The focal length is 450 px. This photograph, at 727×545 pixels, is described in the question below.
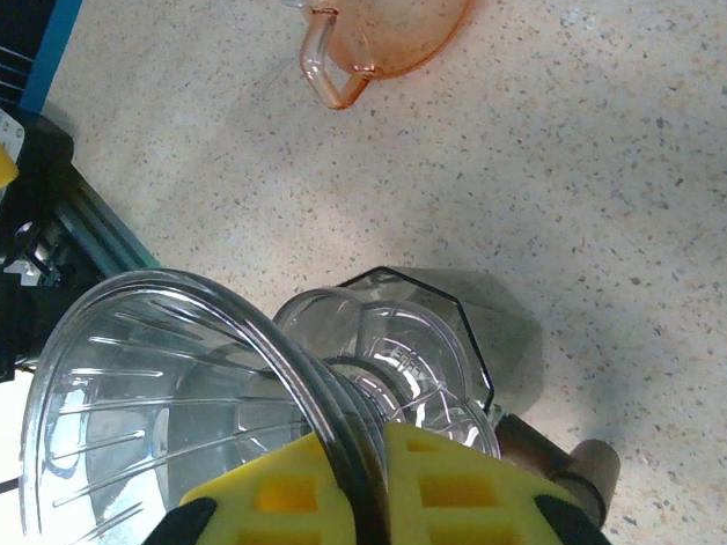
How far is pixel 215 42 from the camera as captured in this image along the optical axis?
1.187 ft

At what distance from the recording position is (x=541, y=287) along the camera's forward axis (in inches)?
9.07

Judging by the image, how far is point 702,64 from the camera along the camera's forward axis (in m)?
0.202

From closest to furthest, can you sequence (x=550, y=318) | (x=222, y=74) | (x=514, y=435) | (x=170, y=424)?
(x=170, y=424)
(x=514, y=435)
(x=550, y=318)
(x=222, y=74)

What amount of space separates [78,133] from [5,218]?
108 mm

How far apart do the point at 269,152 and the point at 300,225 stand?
2.45 inches

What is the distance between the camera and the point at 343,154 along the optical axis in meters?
0.295

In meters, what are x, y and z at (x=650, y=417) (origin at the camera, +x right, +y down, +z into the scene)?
(0.131, 0.066, 0.203)

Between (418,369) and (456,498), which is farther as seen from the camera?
(418,369)

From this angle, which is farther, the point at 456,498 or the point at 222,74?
the point at 222,74

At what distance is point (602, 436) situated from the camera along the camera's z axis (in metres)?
0.212

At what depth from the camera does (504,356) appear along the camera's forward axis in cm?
23.7

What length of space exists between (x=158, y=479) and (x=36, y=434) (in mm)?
33

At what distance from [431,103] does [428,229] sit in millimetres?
75

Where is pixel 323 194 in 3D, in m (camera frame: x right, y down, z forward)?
(-0.026, -0.051, 0.300)

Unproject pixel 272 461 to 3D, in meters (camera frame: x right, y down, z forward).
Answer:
(-0.015, 0.031, 0.073)

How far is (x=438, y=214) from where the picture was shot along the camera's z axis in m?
0.260

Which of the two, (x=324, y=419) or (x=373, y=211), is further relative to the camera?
(x=373, y=211)

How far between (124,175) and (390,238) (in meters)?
0.279

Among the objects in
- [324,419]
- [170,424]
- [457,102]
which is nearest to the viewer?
[324,419]

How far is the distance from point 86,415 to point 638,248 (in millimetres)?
227

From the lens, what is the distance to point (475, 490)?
6.9 cm

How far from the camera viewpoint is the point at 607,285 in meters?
0.216
